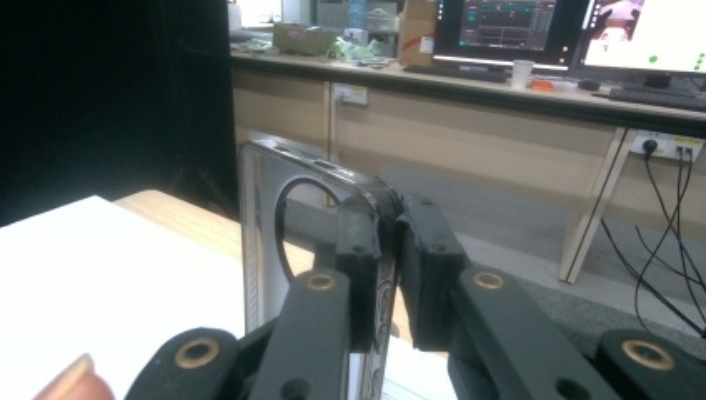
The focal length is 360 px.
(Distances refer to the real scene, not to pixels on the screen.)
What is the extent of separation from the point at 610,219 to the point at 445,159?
2.184 ft

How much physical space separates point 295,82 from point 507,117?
1.000m

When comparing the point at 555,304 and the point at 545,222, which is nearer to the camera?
the point at 555,304

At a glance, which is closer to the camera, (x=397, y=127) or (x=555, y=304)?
(x=555, y=304)

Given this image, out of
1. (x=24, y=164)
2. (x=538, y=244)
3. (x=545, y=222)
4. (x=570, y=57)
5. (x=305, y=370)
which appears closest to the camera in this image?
(x=305, y=370)

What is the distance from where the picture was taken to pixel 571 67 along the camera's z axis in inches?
61.29

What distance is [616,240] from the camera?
172.1 cm

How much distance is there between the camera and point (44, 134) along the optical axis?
1152 millimetres

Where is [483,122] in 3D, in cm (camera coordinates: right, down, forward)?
(52.7, -31.4, 145.5)

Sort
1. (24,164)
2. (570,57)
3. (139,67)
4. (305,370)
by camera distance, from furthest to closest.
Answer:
1. (570,57)
2. (139,67)
3. (24,164)
4. (305,370)

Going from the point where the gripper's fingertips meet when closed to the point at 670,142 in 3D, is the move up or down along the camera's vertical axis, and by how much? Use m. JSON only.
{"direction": "up", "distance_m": 0.193}

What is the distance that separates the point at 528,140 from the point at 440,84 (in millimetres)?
487

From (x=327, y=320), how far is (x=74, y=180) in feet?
5.098

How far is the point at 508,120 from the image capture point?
1405mm

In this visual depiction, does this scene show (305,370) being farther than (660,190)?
No

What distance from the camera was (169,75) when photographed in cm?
141.3

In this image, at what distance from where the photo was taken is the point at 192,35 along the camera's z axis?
52.77 inches

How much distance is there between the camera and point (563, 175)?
1.394 meters

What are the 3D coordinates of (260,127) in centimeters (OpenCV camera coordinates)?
(-51.9, -41.1, 203.8)

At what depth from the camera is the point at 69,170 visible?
1244 mm

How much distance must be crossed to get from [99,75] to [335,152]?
3.343 ft

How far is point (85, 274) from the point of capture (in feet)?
1.459

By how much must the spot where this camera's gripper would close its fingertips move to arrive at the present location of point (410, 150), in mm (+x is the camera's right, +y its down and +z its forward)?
(256, -235, 1552)

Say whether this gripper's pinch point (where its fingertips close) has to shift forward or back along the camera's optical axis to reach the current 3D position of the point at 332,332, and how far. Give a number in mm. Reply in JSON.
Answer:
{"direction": "back", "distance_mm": 53}

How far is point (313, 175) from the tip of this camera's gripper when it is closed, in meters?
0.035

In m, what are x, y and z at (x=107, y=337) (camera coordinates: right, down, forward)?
(-0.248, 0.138, 0.362)

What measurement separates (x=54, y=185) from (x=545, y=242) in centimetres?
209.1
